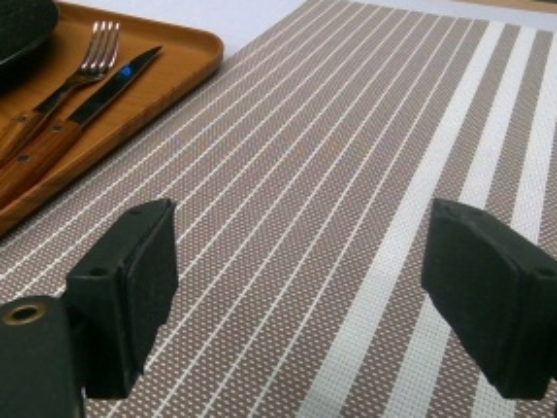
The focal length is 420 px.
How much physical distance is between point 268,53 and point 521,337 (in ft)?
0.894

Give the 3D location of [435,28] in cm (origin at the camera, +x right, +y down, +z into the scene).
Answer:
(12.0, -13.8, 32.8)

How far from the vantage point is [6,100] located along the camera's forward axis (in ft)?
0.853

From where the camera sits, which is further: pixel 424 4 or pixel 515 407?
pixel 424 4

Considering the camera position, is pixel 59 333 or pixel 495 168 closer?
pixel 59 333

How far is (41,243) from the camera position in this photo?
17.7 cm

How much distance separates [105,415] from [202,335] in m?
0.038

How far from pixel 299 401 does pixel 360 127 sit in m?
0.154

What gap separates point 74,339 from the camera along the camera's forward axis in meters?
0.063

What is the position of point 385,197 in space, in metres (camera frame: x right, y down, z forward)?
(0.049, -0.005, 0.195)

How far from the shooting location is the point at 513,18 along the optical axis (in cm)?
33.7

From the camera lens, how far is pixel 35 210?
0.627ft

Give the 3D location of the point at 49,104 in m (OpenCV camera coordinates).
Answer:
(-0.135, -0.062, 0.245)

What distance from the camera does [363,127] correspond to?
0.774ft

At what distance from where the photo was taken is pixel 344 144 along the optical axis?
224mm

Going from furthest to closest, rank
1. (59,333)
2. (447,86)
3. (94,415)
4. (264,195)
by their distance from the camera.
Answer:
1. (447,86)
2. (264,195)
3. (94,415)
4. (59,333)

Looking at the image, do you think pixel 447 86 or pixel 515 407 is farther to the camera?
pixel 447 86

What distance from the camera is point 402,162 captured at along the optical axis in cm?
21.3

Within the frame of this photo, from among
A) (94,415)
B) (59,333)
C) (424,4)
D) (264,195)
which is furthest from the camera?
(424,4)

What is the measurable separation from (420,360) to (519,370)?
2.67 inches

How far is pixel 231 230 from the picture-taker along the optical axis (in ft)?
0.596

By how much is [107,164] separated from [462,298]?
18.5cm

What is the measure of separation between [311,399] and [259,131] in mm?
148
